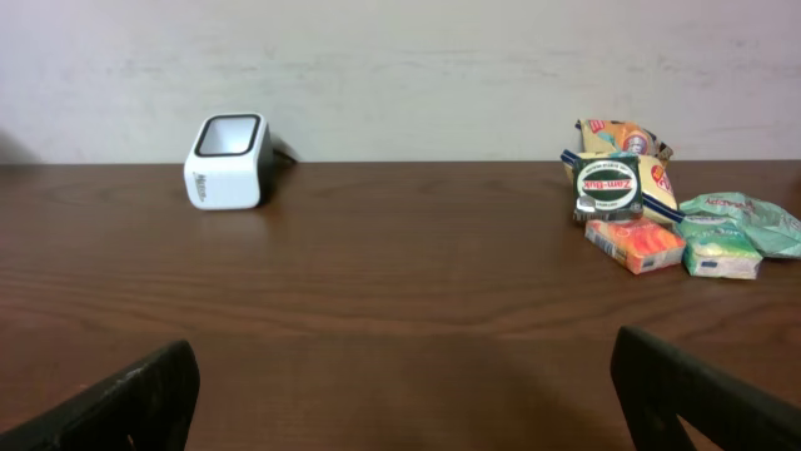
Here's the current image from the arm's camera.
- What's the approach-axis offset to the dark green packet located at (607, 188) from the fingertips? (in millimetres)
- Approximately 321 mm
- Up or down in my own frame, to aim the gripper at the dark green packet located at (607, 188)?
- Down
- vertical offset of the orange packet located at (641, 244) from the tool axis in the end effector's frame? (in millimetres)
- Down by 102 mm
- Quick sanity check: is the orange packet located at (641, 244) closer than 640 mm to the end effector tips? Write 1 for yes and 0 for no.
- 1
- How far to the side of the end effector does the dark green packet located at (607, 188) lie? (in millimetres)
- Right by 214 mm
